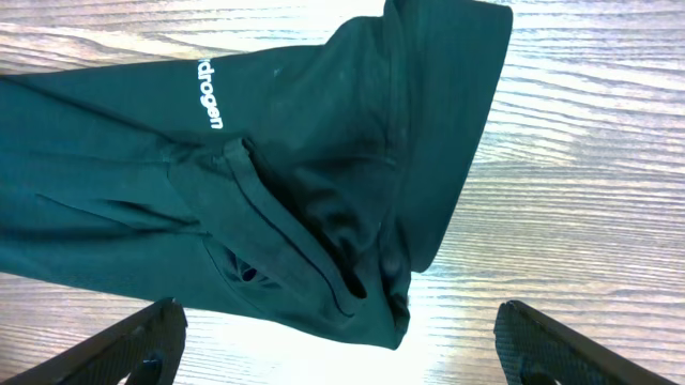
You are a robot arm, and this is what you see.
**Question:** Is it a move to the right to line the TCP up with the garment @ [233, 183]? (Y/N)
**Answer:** N

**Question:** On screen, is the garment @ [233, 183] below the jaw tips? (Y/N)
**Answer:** N.

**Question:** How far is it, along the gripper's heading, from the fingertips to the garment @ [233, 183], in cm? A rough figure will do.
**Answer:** The garment @ [233, 183] is 17 centimetres ahead.

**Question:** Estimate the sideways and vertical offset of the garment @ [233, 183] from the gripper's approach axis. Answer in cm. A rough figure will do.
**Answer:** The gripper should go 8 centimetres left and 3 centimetres down.

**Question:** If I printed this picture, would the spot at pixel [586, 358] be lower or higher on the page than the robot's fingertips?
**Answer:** The spot at pixel [586, 358] is lower in the picture.

